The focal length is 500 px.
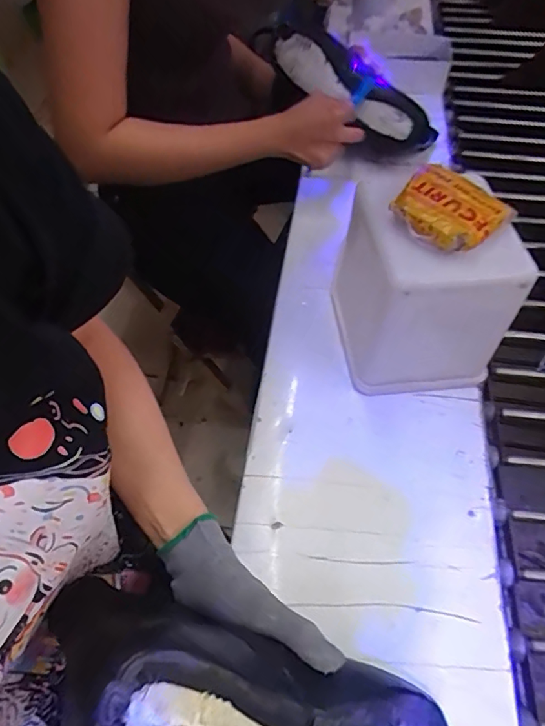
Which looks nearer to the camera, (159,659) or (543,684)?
(159,659)

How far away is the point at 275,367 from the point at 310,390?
52 mm

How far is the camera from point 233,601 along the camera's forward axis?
33.2cm

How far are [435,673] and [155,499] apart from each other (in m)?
0.251

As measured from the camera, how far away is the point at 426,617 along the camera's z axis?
1.322ft

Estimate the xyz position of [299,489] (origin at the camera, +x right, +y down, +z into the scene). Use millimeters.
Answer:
(25, 117, 462)

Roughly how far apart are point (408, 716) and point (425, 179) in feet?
1.338

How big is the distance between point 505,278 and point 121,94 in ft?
1.523

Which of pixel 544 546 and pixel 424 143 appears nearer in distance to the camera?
pixel 544 546

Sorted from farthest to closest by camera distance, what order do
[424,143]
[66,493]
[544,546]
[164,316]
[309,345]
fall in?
[164,316] > [424,143] > [544,546] > [309,345] > [66,493]

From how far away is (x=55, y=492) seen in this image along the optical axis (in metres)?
0.230

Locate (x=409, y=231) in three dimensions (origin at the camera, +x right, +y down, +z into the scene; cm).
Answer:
(11.6, -11.1, 42.1)

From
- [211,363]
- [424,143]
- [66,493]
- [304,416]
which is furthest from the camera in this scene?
[211,363]

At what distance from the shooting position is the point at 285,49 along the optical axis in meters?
0.750

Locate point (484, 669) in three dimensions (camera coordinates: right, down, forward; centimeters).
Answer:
(16.3, 23.5, 38.3)

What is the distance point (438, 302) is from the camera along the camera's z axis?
16.91 inches

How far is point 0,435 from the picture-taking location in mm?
216

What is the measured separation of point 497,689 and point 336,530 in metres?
0.163

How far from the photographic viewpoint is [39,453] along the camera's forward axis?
230mm

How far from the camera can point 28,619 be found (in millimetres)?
228

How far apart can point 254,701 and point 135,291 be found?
2.828ft

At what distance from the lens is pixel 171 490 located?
14.92 inches
